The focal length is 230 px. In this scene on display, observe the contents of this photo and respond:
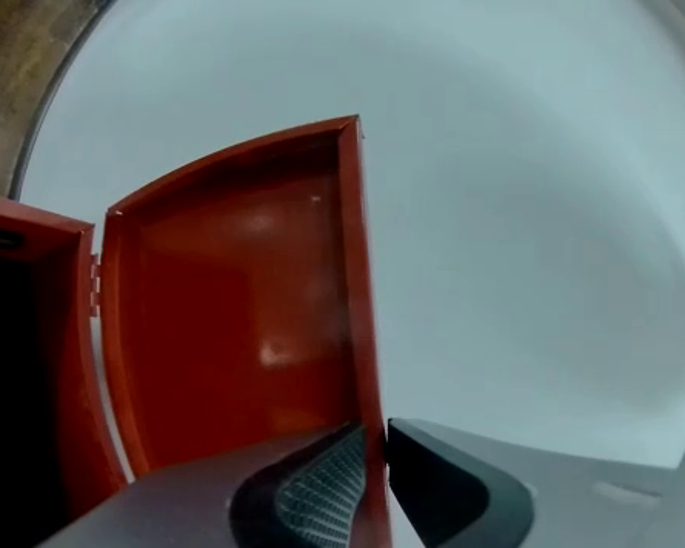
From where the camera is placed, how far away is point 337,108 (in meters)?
0.176

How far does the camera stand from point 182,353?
14.1cm

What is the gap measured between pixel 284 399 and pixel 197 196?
0.465 ft

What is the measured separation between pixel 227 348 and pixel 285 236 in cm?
7.4

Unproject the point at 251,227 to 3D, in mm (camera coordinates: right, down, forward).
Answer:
(-53, -28, 136)

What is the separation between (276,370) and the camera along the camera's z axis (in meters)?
0.121

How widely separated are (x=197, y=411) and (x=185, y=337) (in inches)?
1.98

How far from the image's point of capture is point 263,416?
0.119m

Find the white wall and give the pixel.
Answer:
(556, 228)

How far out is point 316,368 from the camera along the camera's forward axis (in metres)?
0.115

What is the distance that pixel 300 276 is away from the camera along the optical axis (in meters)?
0.124

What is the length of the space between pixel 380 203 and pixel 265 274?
0.089 meters

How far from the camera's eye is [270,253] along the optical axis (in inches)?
5.15

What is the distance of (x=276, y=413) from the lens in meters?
0.118

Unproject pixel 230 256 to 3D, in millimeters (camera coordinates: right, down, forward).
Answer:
(-67, -12, 138)

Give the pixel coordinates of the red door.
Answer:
[233, 305]
